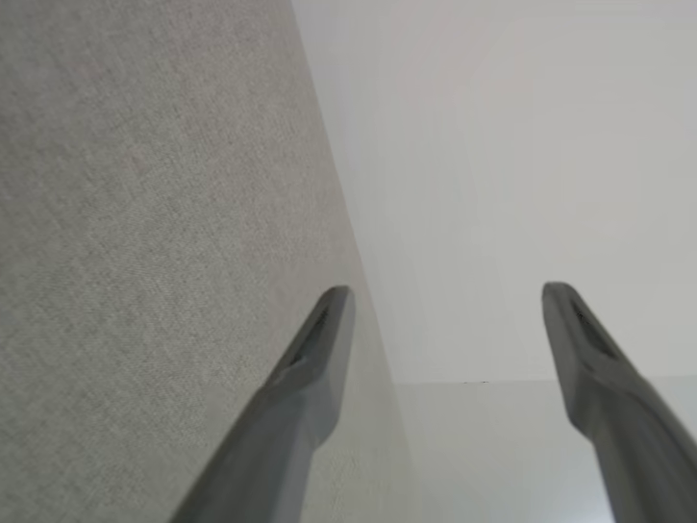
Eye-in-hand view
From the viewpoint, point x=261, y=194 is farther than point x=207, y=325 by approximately 4.6 cm.
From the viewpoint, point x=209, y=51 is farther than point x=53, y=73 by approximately 7.4 cm.
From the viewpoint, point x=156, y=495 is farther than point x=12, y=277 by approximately 4.8 cm.
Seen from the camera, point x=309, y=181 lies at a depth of 34.6 cm.
